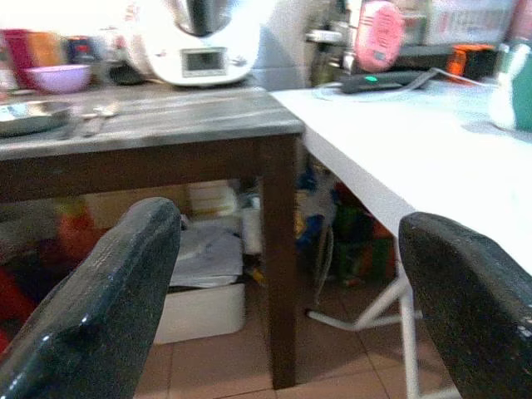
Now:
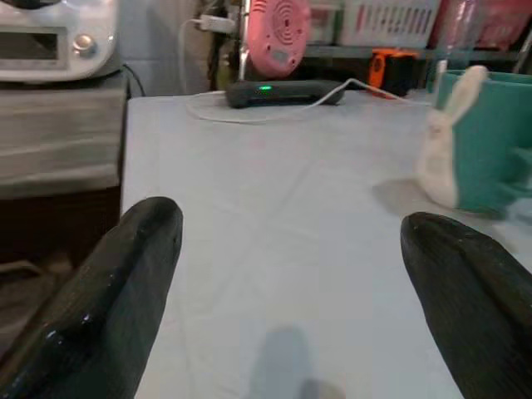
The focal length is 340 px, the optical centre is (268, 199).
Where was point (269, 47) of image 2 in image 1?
[374, 50]
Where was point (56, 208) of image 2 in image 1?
[265, 145]
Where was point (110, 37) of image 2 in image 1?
[256, 51]
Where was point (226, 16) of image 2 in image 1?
[332, 30]
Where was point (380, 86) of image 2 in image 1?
[459, 74]
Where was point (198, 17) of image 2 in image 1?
[310, 32]
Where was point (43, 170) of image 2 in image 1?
[262, 123]
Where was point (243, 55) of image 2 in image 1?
[347, 57]
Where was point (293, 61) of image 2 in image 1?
[391, 59]
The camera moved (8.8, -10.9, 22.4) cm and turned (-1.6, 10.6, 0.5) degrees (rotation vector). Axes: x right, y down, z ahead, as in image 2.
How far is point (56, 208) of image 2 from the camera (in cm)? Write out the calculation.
In image 1: (265, 145)
Lens distortion: small
With the camera's turn undone = (265, 145) rotated by (1.6, -10.6, -0.5) degrees = (201, 134)
Parallax in x = 201 − 56 = 145 px
Pixels from centre = 201 − 268 = -67 px
Depth = (focal length × move right − pixels from centre × move ahead) / parallax = (340 × 8.8 − (-67) × 22.4) / 145 = (2992 − (-1500.8)) / 145 = 4492.8 / 145 = 31.0 cm
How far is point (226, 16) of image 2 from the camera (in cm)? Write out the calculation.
In image 1: (332, 30)
Lens distortion: small
With the camera's turn undone = (332, 30) rotated by (1.6, -10.6, -0.5) degrees = (267, 21)
Parallax in x = 267 − 226 = 41 px
Pixels from centre = 267 − 268 = -1 px
Depth = (focal length × move right − pixels from centre × move ahead) / parallax = (340 × 8.8 − (-1) × 22.4) / 41 = (2992 − (-22.4)) / 41 = 3014.4 / 41 = 73.5 cm
